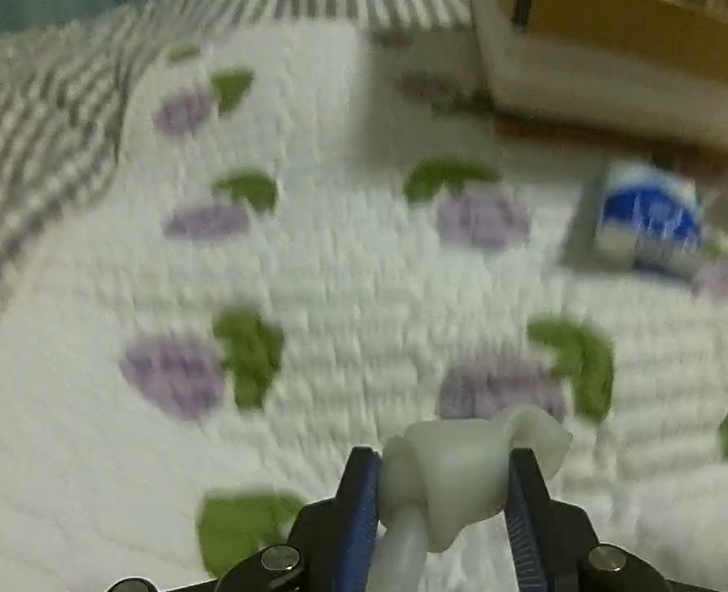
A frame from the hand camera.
Could you tell me how far apart pixel [478, 437] and the white rolled sock at [455, 480] really are (centimeters)? Leave out the unit.
Answer:
1.2
Pixel [104, 82] or the white rolled sock at [455, 480], farther from camera?
Answer:
pixel [104, 82]
Work out how far pixel [190, 360] is from the camera's viewpoint. (Unit: centimeters) Leave out the unit.
Answer:
18.1
